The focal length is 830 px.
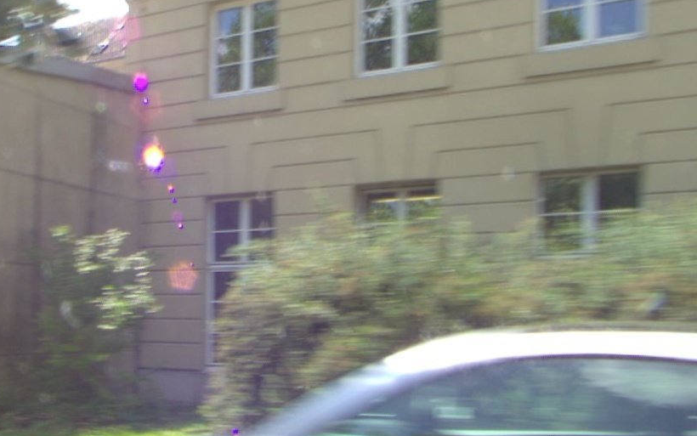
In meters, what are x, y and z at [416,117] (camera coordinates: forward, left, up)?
(12.61, -0.92, 1.37)

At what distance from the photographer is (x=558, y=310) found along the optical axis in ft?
22.8

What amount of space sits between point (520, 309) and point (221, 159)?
781 cm

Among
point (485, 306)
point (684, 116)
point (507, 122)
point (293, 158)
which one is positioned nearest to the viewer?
point (485, 306)

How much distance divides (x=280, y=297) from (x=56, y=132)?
6.07m

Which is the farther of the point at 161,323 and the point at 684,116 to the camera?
the point at 161,323

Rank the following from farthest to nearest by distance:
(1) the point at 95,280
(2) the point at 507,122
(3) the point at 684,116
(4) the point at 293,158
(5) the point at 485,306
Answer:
1. (4) the point at 293,158
2. (2) the point at 507,122
3. (3) the point at 684,116
4. (1) the point at 95,280
5. (5) the point at 485,306

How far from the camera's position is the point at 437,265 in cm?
820

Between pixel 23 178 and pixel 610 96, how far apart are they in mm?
7964

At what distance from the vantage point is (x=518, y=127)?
12118 mm

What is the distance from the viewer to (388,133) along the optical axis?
12761mm

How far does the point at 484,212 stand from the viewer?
12.1 m

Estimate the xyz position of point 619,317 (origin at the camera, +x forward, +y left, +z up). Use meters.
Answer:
(6.40, -1.90, -0.70)

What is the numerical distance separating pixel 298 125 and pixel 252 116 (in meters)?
0.84

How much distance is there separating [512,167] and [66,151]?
6.46 m

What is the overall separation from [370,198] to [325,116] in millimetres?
2109

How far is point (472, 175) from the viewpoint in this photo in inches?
482

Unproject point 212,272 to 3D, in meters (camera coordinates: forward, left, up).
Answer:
(13.83, 2.28, -0.86)

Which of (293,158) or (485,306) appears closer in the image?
(485,306)

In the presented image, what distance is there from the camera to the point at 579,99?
11.9m

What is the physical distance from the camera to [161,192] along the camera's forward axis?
14.1m

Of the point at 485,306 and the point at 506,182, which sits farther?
the point at 506,182

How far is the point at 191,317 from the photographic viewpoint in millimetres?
13569
